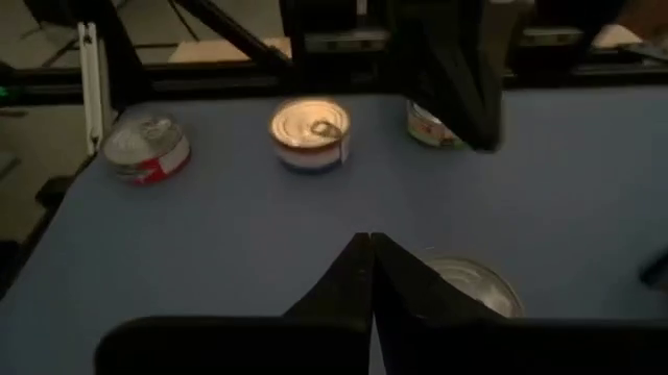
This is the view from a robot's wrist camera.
Along the camera's viewing axis, the spot at (x=447, y=133) is 36.8 centimeters out.
The distance from the camera to the spot at (x=77, y=329) is 25.6 centimeters.
The camera depth at the spot at (x=448, y=272) is 26.9 centimeters.
Seen from the camera, the spot at (x=540, y=193) lies at a depth of 33.2 centimeters.
